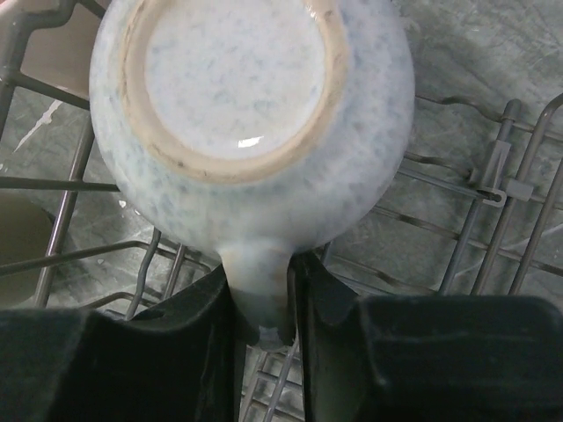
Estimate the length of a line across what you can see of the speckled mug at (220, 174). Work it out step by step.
Physical size ≈ 7.7 cm
Edge pixels: (113, 174), (393, 174)
Apparent size = 393 - 113 = 280 px
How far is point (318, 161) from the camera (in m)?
0.083
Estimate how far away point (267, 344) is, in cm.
10.5
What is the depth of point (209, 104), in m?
0.083
